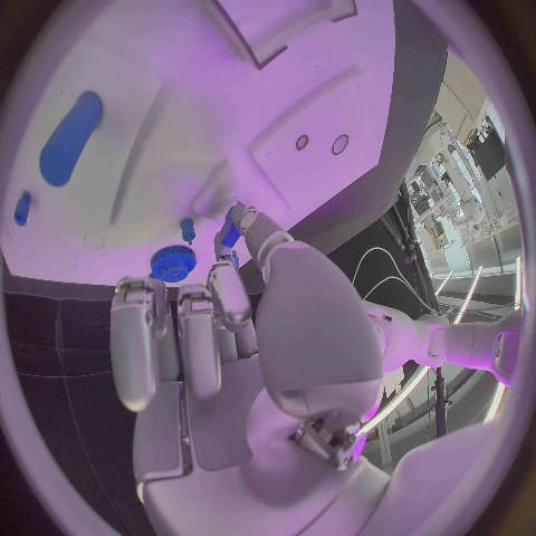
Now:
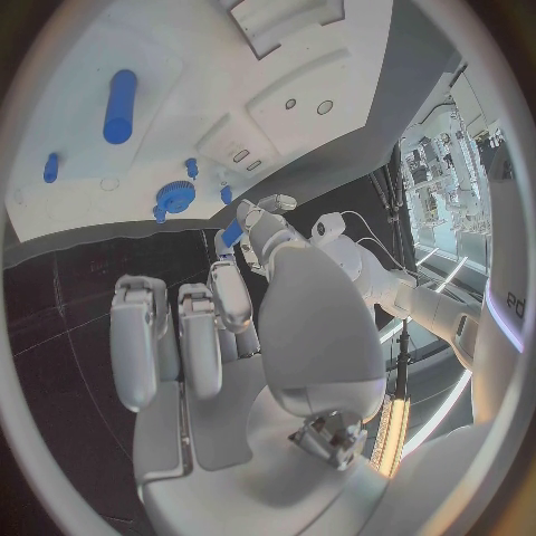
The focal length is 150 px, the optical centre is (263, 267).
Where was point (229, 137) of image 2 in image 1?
[230, 191]
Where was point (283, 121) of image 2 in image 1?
[294, 166]
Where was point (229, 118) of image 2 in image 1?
[229, 165]
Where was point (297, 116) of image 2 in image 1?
[310, 159]
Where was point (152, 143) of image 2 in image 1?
[136, 197]
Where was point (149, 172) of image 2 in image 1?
[138, 233]
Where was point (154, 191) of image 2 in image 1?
[147, 257]
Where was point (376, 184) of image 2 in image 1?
[388, 227]
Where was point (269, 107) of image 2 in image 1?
[277, 147]
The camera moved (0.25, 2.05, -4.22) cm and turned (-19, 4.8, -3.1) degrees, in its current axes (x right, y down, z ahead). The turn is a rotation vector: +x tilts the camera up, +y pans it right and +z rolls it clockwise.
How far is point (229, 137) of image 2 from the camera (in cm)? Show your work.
Same point in image 1: (230, 191)
Lens distortion: too large to triangulate
Depth by eye ≈ 14.5 cm
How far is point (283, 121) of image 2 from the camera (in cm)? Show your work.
Same point in image 1: (294, 166)
Lens distortion: too large to triangulate
Depth by eye ≈ 14.6 cm
